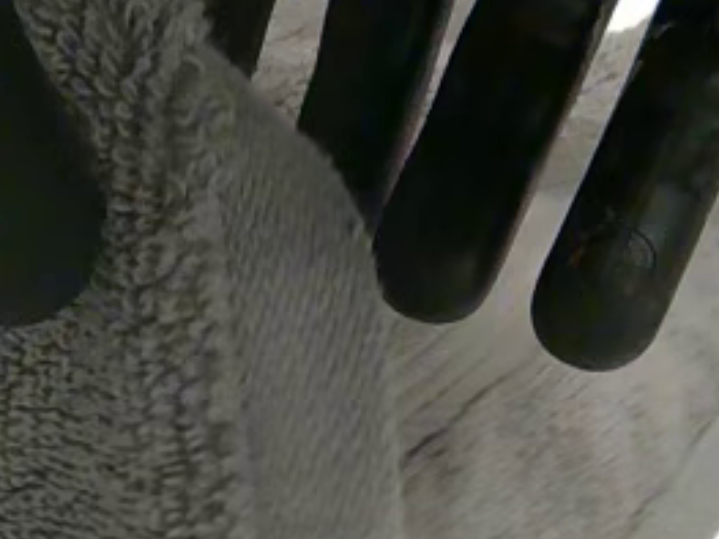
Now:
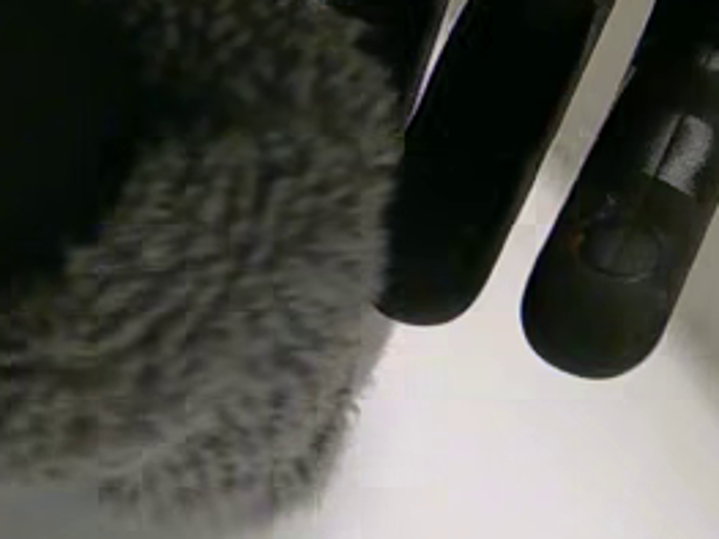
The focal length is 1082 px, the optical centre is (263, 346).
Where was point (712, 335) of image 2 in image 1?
out of view
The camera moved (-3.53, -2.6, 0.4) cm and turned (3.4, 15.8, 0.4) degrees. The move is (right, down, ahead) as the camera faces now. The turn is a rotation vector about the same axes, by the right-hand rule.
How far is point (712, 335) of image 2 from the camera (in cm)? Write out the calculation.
Same point in image 1: out of view, so can't triangulate
Depth by eye ≈ 61.8 cm
